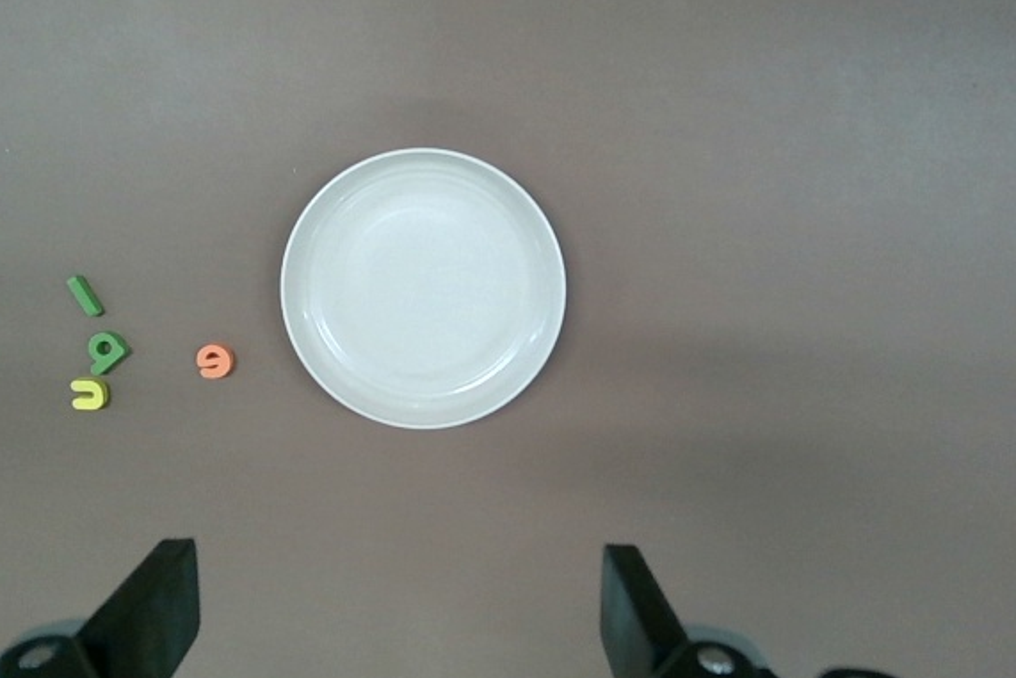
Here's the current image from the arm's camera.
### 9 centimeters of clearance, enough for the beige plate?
no

